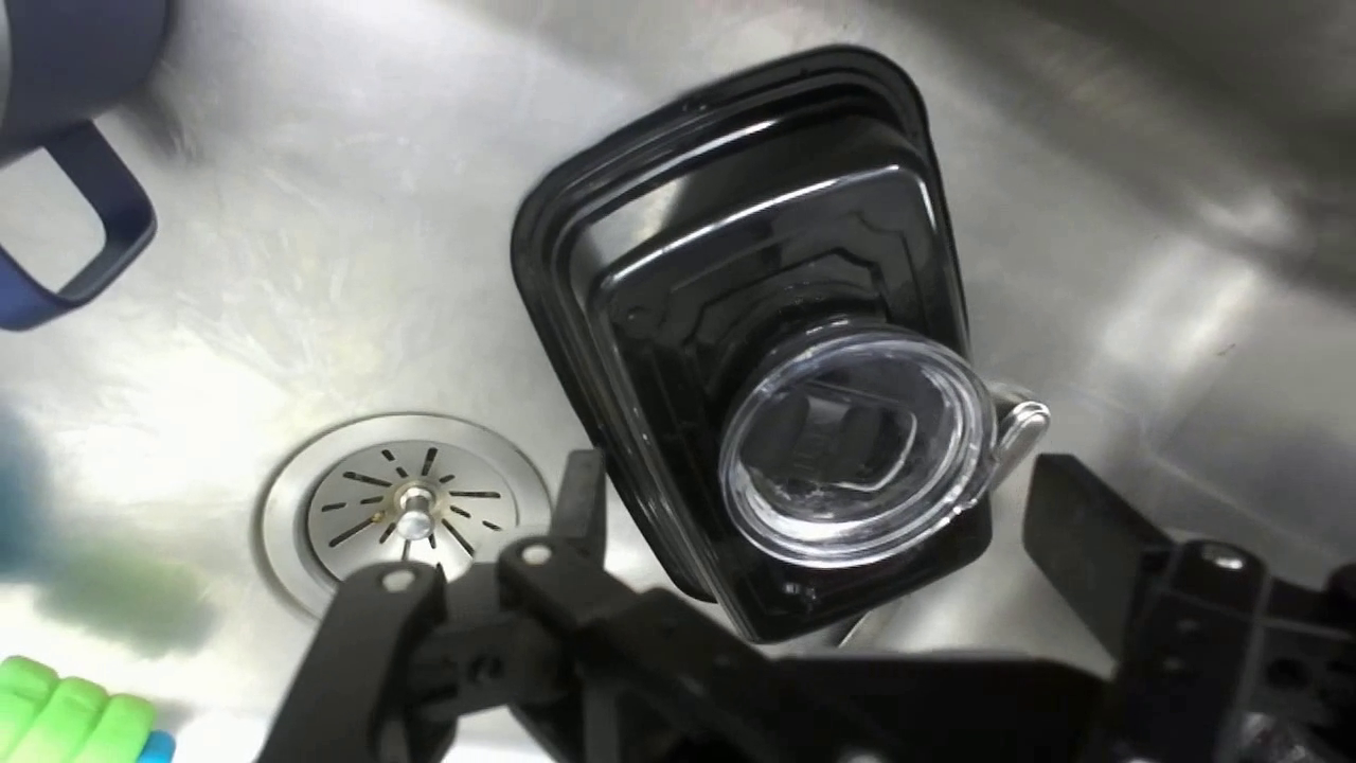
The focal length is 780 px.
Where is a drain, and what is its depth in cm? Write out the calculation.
Position in the image: (411, 489)
Edge pixels: (262, 538), (529, 465)
Size in the image = √((529 - 262)² + (538 - 465)²) = 277 px
True size ≈ 10.5 cm
Distance from the camera = focal length · true size / size in the image = 780 · 10.5 / 277 = 29.6 cm
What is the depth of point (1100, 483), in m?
0.141
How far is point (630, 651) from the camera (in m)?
0.088
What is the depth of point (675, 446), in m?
0.252
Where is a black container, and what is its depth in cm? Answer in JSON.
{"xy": [742, 224], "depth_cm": 21.7}
